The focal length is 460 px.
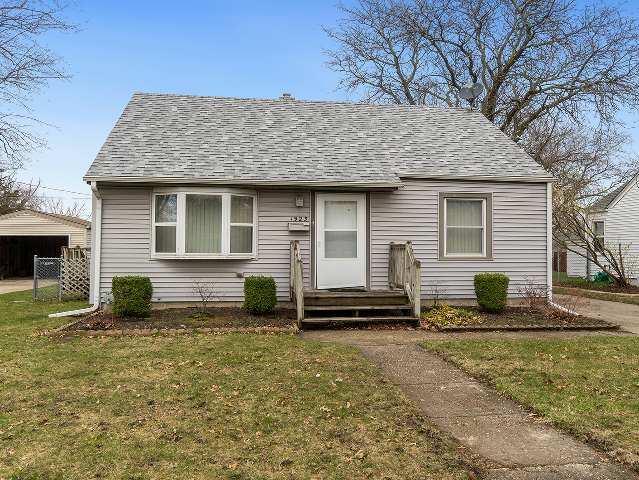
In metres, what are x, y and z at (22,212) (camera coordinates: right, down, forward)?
(-12.42, -1.16, 19.76)

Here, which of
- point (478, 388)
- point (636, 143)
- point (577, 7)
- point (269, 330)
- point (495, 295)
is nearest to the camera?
point (478, 388)

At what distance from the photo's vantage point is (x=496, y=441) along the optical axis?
11.4ft

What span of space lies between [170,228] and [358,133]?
16.6ft

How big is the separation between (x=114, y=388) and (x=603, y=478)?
4.25 metres

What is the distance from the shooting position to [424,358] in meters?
5.98

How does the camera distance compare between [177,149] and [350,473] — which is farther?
[177,149]

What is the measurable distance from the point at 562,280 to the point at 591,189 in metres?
5.64

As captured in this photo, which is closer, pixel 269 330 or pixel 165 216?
pixel 269 330

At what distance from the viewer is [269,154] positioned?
397 inches

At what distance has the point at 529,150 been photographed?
73.4ft

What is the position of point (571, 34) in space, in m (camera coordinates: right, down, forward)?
(9.43, -7.69, 17.12)

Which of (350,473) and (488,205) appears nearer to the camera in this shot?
(350,473)

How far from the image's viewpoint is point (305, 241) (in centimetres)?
979

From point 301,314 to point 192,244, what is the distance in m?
2.83

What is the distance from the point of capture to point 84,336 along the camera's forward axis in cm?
725

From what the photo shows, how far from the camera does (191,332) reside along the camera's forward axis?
24.4 ft

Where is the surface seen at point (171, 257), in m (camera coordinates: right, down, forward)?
(-2.91, 0.35, 9.20)

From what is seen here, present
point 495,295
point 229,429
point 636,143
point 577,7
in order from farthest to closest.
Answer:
point 636,143 → point 577,7 → point 495,295 → point 229,429

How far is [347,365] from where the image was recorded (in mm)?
5488

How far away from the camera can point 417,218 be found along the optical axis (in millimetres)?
10095

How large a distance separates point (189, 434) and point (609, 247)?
1863 centimetres

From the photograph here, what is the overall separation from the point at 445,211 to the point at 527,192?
199cm
